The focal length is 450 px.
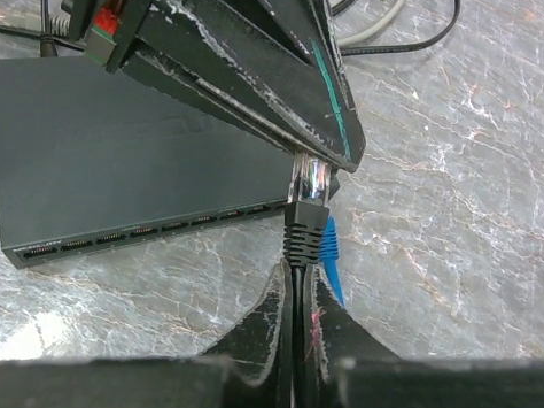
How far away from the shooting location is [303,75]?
0.141m

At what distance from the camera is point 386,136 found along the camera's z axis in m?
0.298

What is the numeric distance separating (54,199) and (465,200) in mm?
240

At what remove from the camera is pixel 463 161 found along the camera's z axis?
12.04 inches

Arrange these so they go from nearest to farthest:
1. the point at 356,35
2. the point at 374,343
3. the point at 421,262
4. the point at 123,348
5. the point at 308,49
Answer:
1. the point at 374,343
2. the point at 308,49
3. the point at 123,348
4. the point at 421,262
5. the point at 356,35

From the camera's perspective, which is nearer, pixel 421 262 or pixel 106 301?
pixel 106 301

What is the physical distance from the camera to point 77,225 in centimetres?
20.0

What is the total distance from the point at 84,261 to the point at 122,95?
84 mm

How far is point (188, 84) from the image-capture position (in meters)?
0.139

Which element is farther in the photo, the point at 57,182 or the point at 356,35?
the point at 356,35

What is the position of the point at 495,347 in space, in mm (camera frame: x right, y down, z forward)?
(129, 83, 246)

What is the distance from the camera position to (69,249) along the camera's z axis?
8.25 inches

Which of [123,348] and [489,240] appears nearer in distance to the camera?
[123,348]

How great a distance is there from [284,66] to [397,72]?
0.723 ft

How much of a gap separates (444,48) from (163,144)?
25.3 cm

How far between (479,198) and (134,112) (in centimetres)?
22.2

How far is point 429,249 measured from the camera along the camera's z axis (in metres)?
0.266

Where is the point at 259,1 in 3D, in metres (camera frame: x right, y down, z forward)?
(-0.003, -0.056, 0.127)

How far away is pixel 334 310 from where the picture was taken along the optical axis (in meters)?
0.102

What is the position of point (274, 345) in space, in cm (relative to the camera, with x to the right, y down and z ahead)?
(0.1, 2.6, 8.4)

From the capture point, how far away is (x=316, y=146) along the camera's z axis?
0.472 ft

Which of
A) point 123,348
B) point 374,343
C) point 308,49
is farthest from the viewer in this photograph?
point 123,348

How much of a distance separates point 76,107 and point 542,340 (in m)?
0.290
